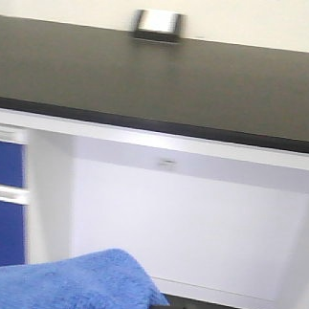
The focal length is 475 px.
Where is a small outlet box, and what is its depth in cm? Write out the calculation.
Location: (158, 23)
Opposite edges: (133, 23), (182, 28)
Size in pixels = sqrt((182 - 133)^2 + (28 - 23)^2) = 49 px
Physical size: about 14.7 cm
Depth = focal length * physical size / size in pixels = 475 * 14.7 / 49 = 142.5 cm
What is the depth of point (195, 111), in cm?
94.4
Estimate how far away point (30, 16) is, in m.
1.566
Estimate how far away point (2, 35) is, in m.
1.322
